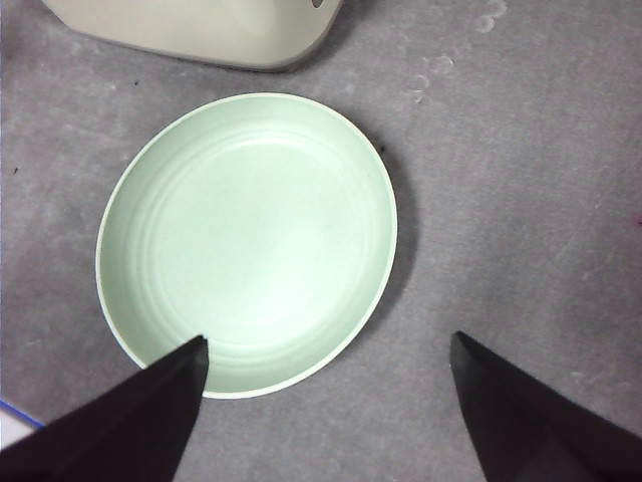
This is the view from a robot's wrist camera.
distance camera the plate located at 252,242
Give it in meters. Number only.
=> 0.307
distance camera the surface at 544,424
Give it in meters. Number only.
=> 0.078
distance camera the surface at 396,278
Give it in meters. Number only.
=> 0.282
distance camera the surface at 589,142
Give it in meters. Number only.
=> 0.284
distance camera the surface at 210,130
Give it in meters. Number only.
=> 0.324
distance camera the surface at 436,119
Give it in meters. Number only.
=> 0.310
